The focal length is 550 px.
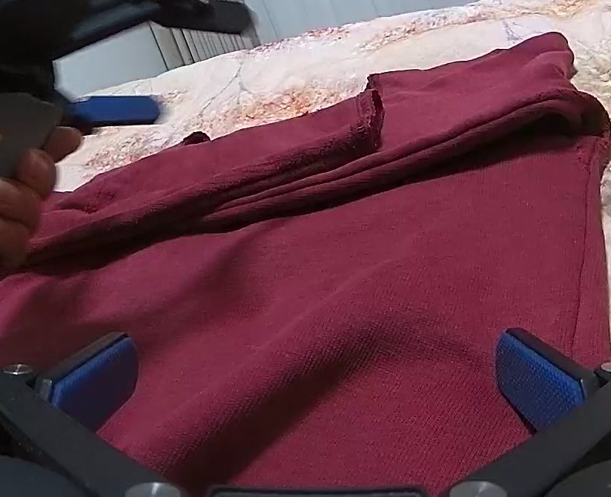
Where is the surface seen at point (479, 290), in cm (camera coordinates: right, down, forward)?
(5.7, 1.4, 17.6)

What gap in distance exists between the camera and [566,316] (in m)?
0.154

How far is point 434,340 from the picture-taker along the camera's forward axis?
163mm

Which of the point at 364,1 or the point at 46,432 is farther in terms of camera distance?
the point at 364,1

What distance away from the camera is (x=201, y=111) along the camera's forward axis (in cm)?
61.4

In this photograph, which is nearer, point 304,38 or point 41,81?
point 41,81

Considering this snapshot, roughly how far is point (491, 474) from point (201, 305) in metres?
0.187

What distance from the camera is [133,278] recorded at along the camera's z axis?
11.09 inches

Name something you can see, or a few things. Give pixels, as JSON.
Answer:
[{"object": "dark red garment", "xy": [348, 271]}]

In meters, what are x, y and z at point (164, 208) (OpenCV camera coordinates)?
(-0.082, -0.023, 0.317)

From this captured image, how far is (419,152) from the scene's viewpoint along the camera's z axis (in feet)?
0.852

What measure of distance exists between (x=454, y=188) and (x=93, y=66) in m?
2.481

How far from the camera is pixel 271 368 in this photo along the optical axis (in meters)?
0.164

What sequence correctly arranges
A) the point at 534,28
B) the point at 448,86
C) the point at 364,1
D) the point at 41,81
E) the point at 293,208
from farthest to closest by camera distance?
the point at 364,1 > the point at 534,28 > the point at 448,86 > the point at 293,208 > the point at 41,81

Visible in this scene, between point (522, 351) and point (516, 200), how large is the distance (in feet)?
0.366

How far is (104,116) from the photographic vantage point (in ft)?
0.850

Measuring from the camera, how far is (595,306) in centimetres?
15.2

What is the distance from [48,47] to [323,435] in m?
0.183
